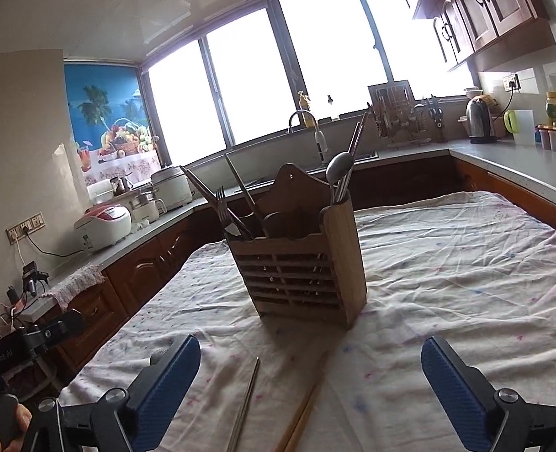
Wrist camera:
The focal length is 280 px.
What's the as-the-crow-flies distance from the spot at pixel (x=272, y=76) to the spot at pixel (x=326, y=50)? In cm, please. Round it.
About 46 cm.
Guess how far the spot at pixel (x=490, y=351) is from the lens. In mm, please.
181 mm from the camera.
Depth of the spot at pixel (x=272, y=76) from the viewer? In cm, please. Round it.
Around 198 cm.
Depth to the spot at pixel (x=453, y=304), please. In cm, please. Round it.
26 cm, roughly.
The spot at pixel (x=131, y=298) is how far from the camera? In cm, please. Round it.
Depth: 111 cm.
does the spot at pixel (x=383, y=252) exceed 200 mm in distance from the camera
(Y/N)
Y.
